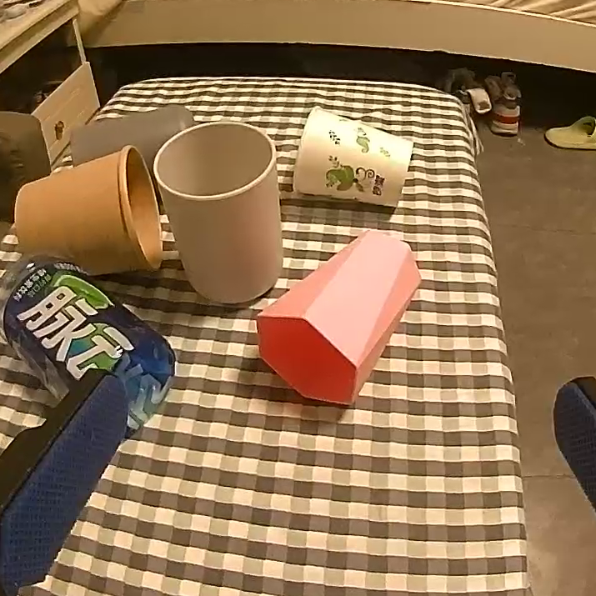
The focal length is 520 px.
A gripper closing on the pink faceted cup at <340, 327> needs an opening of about 0.06 m.
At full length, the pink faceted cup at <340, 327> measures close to 0.11 m.
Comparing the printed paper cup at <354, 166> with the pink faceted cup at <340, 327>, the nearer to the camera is the pink faceted cup.
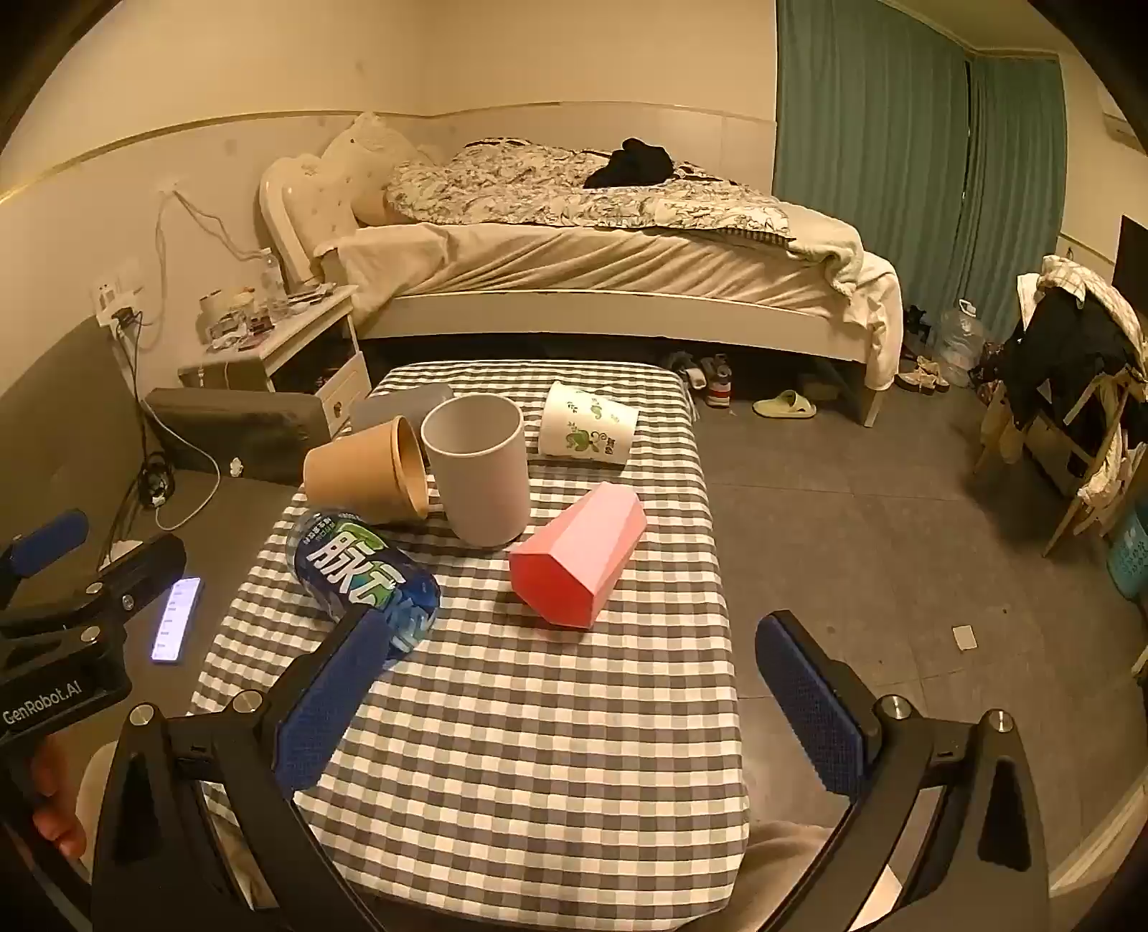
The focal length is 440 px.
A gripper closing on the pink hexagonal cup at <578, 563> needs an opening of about 0.06 m.
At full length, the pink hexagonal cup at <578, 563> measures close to 0.11 m.
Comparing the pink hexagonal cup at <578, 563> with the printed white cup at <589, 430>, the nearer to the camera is the pink hexagonal cup.
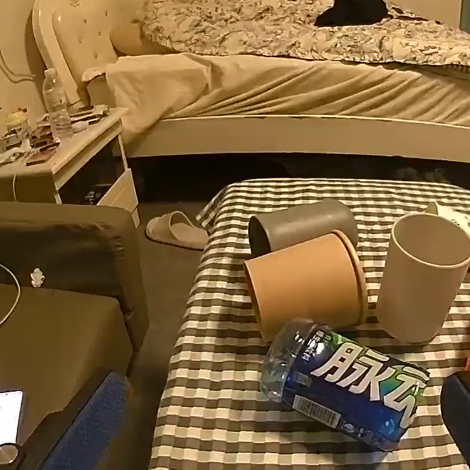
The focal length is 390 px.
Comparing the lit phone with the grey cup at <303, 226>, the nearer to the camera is the grey cup.
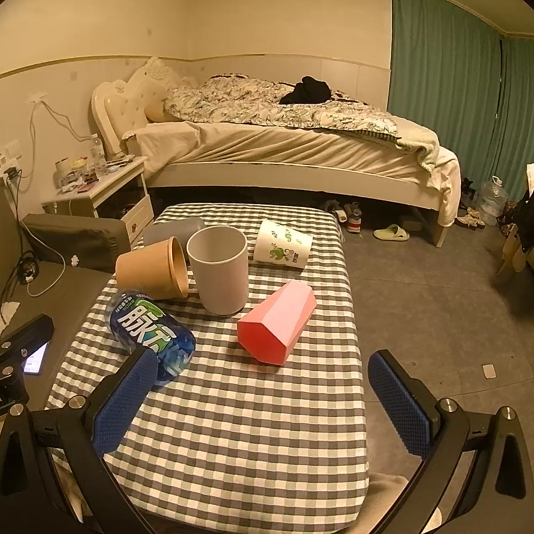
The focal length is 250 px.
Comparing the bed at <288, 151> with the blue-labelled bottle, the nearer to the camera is the blue-labelled bottle.
